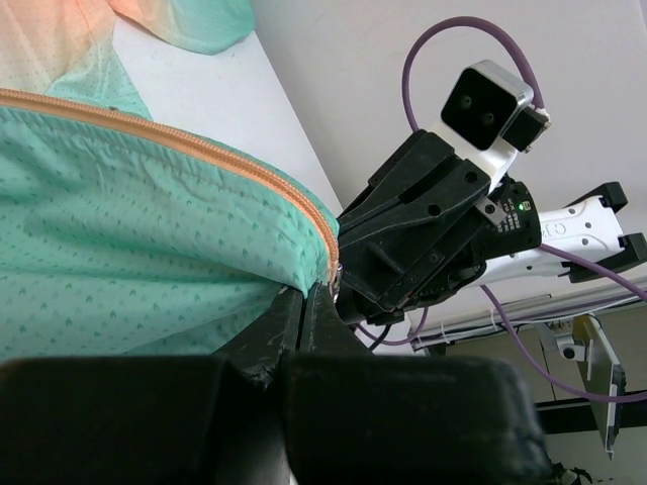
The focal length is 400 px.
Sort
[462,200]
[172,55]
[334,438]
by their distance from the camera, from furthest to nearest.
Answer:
[172,55]
[462,200]
[334,438]

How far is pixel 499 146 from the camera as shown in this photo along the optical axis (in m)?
0.263

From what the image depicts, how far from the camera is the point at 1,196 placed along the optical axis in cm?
14.7

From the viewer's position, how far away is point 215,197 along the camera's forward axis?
13.1 cm

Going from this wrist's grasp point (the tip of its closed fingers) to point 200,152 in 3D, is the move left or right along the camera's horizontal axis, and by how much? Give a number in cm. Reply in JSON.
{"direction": "left", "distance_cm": 3.4}

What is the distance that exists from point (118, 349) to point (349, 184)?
0.724 metres

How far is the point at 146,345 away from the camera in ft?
0.461

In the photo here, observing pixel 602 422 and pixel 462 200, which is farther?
pixel 602 422

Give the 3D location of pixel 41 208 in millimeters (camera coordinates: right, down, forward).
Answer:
(-106, -14, 148)

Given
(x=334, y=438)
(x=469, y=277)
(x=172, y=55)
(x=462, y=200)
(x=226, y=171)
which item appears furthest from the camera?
(x=172, y=55)

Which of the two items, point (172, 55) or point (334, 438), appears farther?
point (172, 55)

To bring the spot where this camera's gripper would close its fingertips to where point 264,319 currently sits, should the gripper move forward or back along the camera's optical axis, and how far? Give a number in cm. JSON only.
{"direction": "back", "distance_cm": 4.6}

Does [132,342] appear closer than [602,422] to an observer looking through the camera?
Yes

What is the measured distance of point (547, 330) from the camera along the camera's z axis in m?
0.884

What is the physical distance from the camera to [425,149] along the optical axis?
0.810 feet

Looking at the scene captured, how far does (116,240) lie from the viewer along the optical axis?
0.464ft

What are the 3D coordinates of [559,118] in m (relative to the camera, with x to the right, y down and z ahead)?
(0.390, -0.211, 0.650)

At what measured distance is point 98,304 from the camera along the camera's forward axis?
13.2 cm

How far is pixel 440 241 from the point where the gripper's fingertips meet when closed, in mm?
135

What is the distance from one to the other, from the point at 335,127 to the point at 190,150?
2.301 ft

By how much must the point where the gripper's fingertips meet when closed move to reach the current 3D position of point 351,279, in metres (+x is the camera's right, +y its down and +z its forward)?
(0.022, 0.002, 0.077)

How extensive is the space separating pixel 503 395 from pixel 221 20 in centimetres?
71.3

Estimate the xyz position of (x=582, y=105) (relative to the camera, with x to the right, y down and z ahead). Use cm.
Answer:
(41.7, -22.6, 63.1)

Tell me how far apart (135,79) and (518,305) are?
767mm

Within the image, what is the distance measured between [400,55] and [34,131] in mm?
682

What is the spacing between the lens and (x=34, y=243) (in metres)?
0.148

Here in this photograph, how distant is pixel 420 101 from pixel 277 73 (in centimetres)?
29.1
